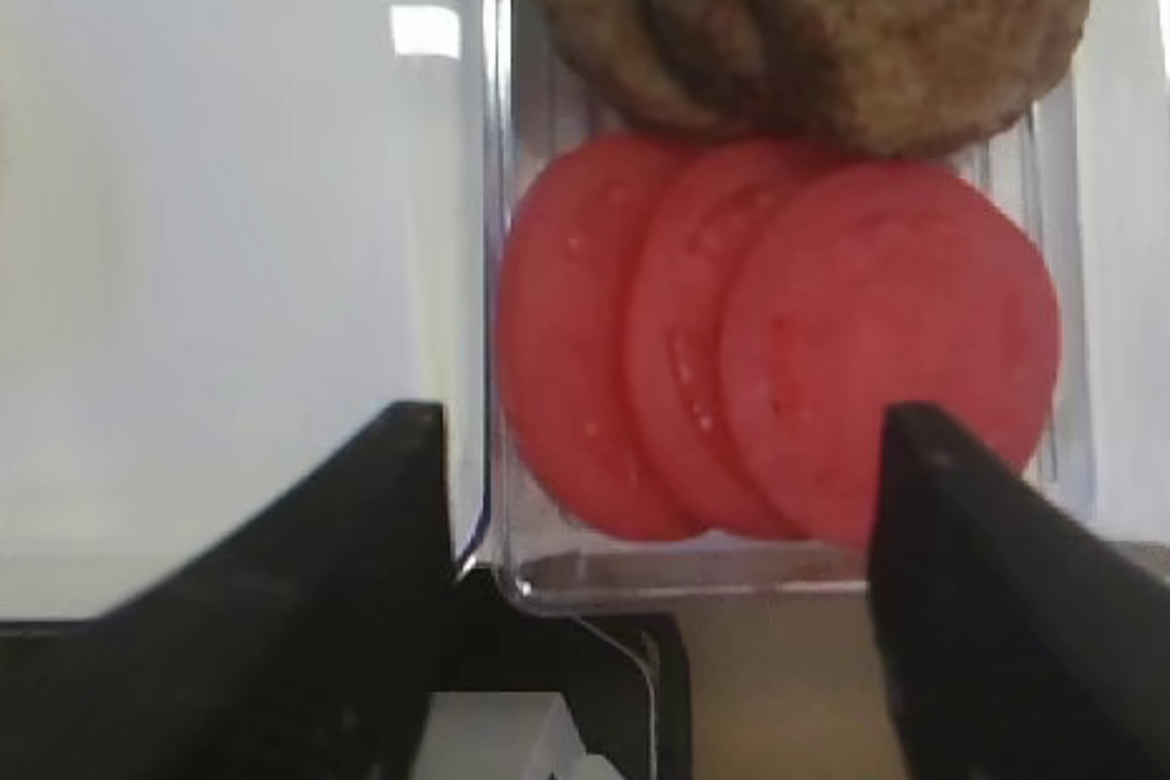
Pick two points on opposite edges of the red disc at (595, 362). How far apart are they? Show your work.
Physical span ≈ 7.4 cm
Opposite edges: (591, 142), (599, 529)
Span in the image = √((599 − 591)² + (529 − 142)²) = 387 px
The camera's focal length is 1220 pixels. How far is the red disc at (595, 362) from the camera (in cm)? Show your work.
Distance from the camera = focal length × physical span / span in the image = 1220 × 7.4 / 387 = 23.3 cm
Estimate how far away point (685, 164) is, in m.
0.245
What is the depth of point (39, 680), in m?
0.068
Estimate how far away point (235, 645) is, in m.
0.073
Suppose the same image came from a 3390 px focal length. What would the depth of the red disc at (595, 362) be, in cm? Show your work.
Distance from the camera = focal length × physical span / span in the image = 3390 × 7.4 / 387 = 64.8 cm
